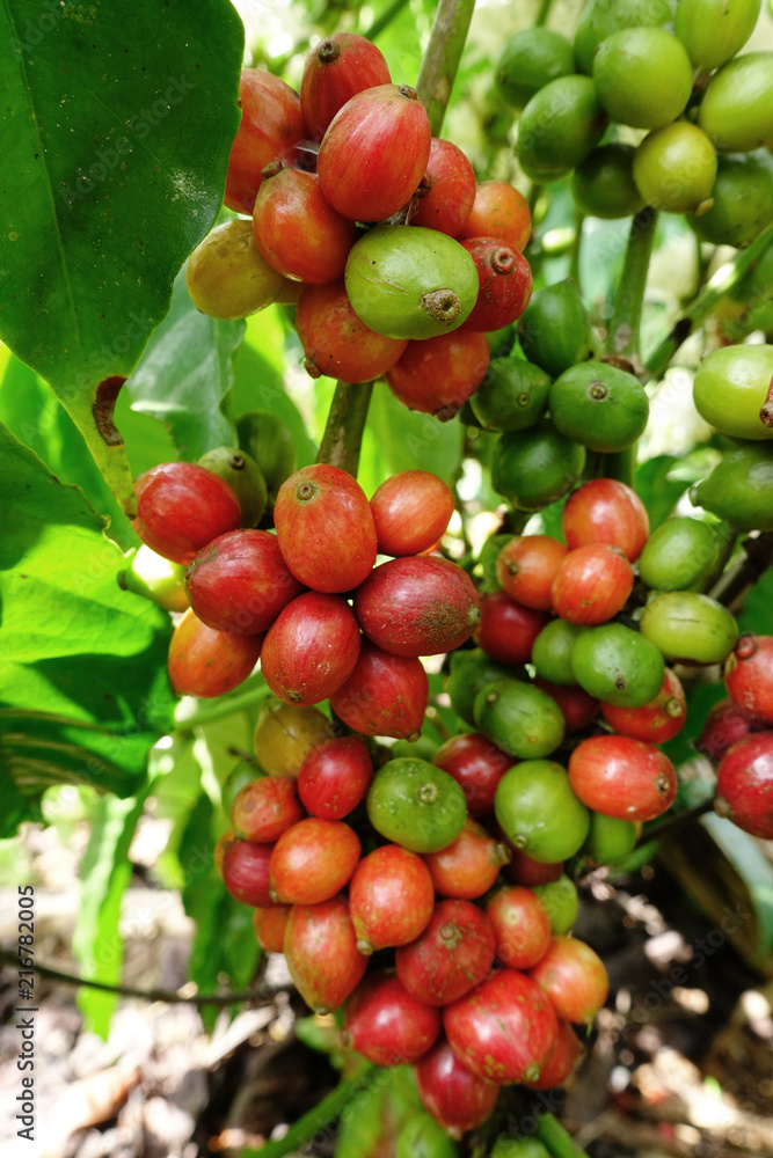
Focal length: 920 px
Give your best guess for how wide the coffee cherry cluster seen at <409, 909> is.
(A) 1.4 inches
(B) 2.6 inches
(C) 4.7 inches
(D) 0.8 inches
A
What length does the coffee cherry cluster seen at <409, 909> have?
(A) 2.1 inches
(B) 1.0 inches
A
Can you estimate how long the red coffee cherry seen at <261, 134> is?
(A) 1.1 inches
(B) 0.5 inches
B
